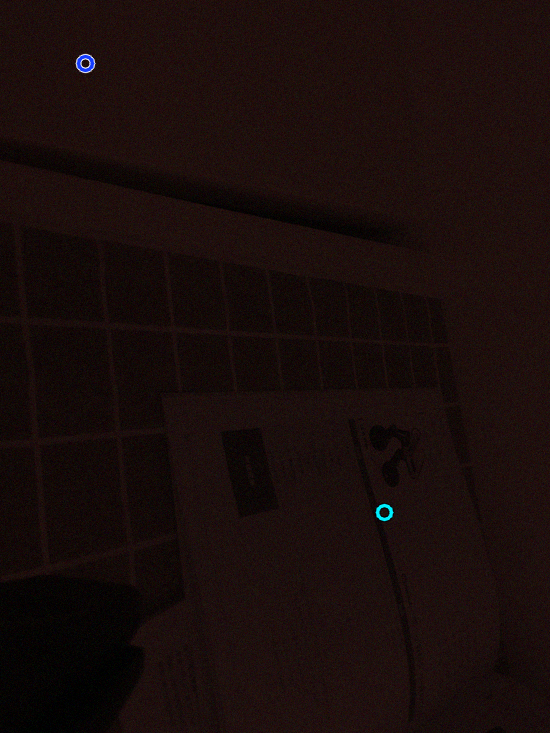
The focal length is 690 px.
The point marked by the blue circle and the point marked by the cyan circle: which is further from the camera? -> The point marked by the cyan circle
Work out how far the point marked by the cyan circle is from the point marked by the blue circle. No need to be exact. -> About 31 cm
